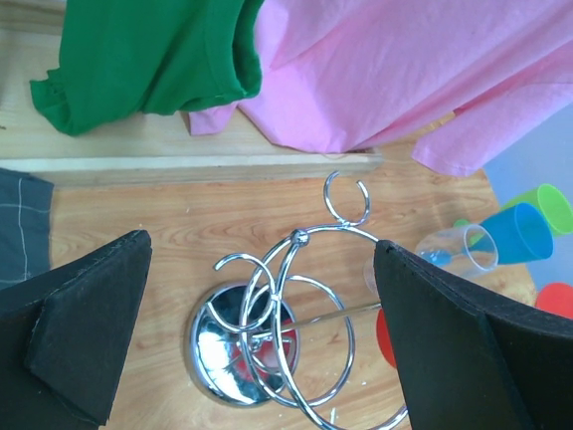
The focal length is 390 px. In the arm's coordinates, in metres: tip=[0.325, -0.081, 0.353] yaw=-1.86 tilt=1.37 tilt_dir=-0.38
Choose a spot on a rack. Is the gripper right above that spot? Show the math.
Rack: pixel (226, 345)
Spot straight below the gripper: (134, 337)
Offset right in the image ~ 0.102 m
Offset up in the image ~ -0.003 m
Image right, in the arm's axes = (cos(yaw), sin(yaw)) = (cos(-1.86), sin(-1.86)) = (-0.285, -0.958)
Image up, in the arm's axes = (-sin(yaw), cos(yaw)) = (0.958, -0.285)
Move = offset right * image right + offset up * image up = 0.102 * (-0.285, -0.958) + (-0.003) * (0.958, -0.285) = (-0.032, -0.097) m
Goal = tip + move = (0.325, -0.081) + (-0.032, -0.097) = (0.293, -0.178) m
Distance to move = sqrt((-0.032)**2 + (-0.097)**2) = 0.102 m
Lined up (within 0.02 m)? 0.102 >= 0.02, so no
